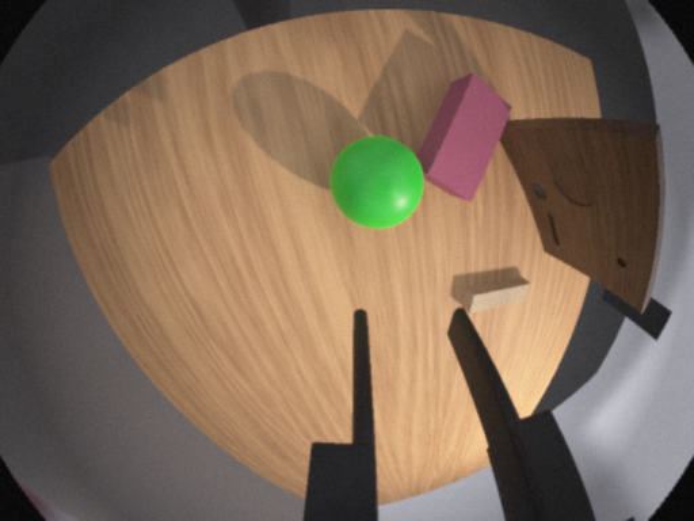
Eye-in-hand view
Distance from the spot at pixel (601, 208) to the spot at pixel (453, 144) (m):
0.141
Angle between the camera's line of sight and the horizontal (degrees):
66
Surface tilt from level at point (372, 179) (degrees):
21
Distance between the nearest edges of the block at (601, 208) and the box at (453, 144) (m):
0.015
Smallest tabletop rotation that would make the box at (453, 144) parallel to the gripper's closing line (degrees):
66
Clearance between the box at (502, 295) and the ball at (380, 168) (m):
0.132
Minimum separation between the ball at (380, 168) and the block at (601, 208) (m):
0.111
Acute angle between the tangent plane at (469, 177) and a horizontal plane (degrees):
0
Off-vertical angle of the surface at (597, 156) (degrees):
0
